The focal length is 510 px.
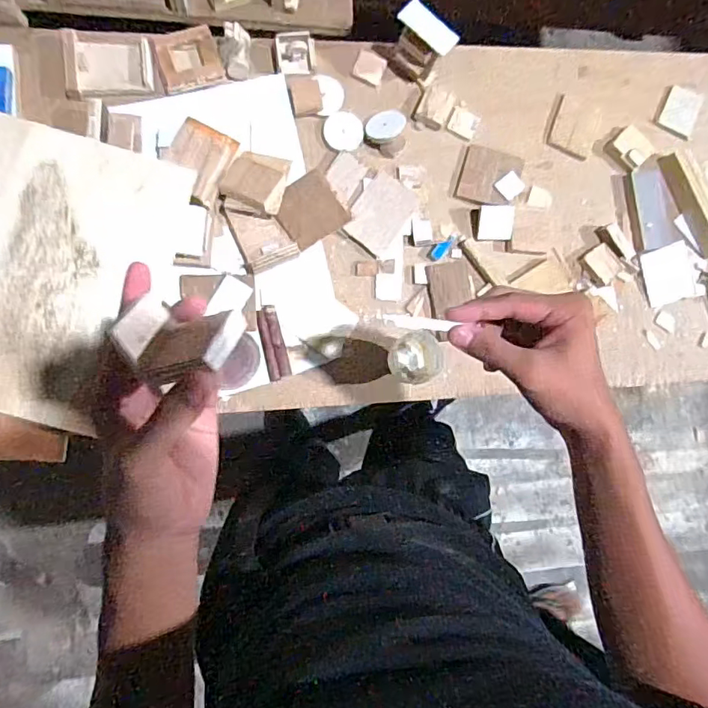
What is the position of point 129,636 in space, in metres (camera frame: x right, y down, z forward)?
(-0.139, 0.175, 0.315)

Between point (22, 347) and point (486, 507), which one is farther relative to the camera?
point (486, 507)

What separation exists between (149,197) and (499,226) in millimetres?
471

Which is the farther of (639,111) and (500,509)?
(500,509)

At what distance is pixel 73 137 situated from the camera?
24.18 inches

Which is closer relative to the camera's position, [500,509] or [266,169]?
[266,169]

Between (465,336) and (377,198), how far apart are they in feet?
1.346

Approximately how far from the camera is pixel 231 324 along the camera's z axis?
291mm

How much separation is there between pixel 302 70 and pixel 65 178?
34.6cm

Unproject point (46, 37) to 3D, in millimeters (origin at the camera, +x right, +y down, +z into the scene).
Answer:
(-393, -405, 652)

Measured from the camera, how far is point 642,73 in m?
0.793

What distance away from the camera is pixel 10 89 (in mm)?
639

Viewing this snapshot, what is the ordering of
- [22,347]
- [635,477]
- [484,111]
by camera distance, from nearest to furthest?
[635,477] → [22,347] → [484,111]

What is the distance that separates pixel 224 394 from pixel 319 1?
0.557m

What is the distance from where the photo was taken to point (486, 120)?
75.6cm

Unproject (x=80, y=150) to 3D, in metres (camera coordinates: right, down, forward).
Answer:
(-0.327, -0.244, 0.610)

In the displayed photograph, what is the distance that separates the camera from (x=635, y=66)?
2.597 feet

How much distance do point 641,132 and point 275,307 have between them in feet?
2.031

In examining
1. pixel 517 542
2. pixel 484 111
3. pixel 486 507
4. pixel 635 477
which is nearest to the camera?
pixel 635 477

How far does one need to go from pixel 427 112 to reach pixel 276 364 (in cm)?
41.9

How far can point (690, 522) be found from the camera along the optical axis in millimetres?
1586

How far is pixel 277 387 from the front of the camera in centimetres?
68.7

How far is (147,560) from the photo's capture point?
31.1 centimetres
